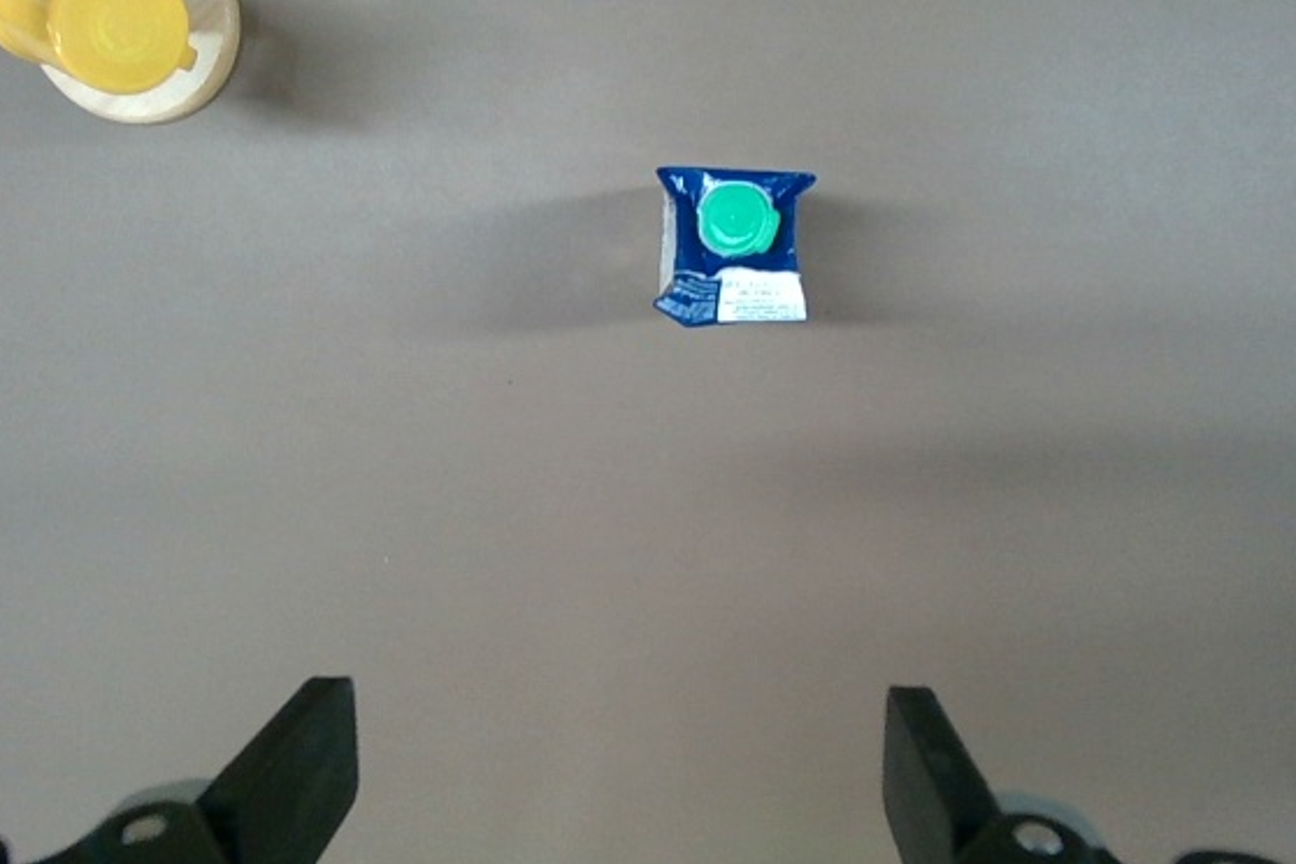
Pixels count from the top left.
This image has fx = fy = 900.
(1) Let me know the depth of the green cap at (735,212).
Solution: 38.8 cm
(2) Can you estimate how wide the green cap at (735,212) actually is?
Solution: 3.4 cm
